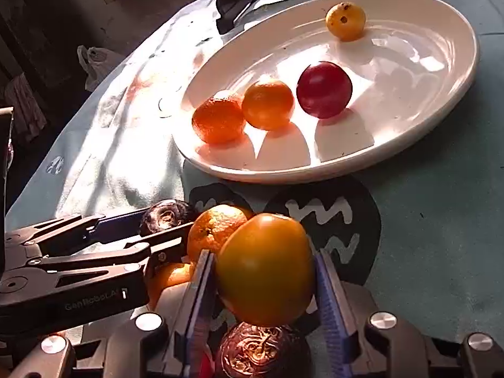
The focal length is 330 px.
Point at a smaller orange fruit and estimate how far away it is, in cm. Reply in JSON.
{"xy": [270, 102], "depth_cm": 22.4}
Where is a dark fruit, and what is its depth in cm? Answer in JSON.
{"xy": [264, 366], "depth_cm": 12.2}
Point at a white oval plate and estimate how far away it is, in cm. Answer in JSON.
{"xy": [413, 64], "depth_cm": 23.3}
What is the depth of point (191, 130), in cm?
26.5
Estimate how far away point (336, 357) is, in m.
0.074
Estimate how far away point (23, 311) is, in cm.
10.1
